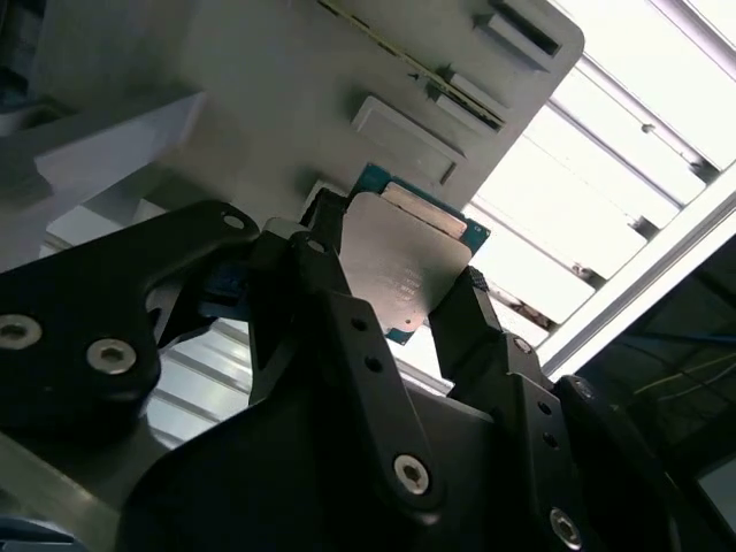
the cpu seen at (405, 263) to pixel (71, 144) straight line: 10.4 centimeters
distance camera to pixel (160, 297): 8.6 centimeters
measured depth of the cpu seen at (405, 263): 14.7 centimeters
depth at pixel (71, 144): 12.9 centimeters
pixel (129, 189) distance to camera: 24.3 centimeters
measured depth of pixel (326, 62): 21.1 centimeters
